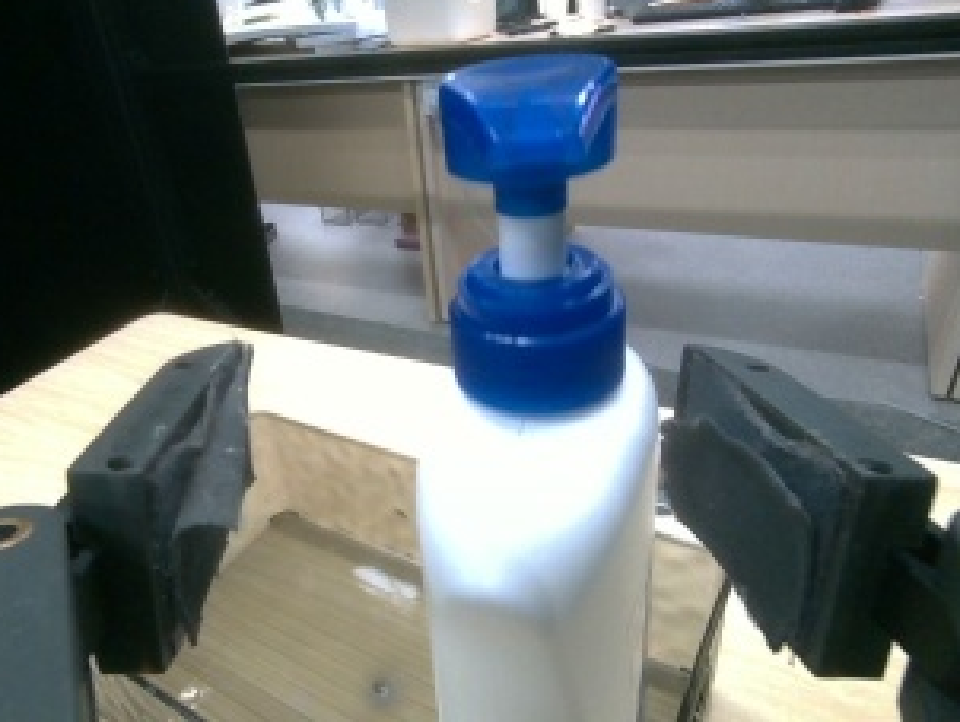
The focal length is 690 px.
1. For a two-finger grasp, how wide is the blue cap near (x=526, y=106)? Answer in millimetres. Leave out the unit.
27
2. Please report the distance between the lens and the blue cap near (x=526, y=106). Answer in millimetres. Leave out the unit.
103
